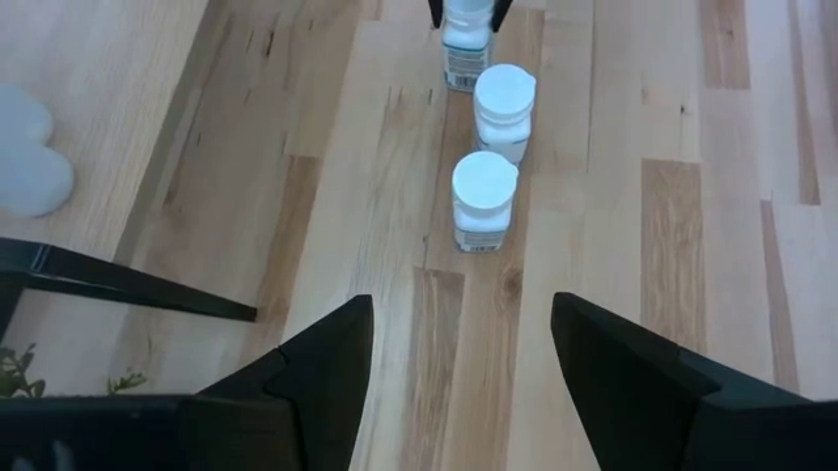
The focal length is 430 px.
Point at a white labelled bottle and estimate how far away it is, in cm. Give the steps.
Location: (466, 26)
Endpoints: (442, 44), (491, 46)
Apparent span = sqrt((491 - 442)^2 + (46 - 44)^2) = 49 px
Real span: about 3.7 cm
Distance = focal length * real span / apparent span = 430 * 3.7 / 49 = 32.5 cm
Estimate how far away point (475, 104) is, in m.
0.28
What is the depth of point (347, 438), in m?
0.08
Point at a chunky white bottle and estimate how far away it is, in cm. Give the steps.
Location: (485, 181)
Endpoints: (453, 202), (512, 202)
Apparent span = 512 - 453 = 59 px
Real span: about 3.5 cm
Distance = focal length * real span / apparent span = 430 * 3.5 / 59 = 25.5 cm
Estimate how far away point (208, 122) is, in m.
0.38
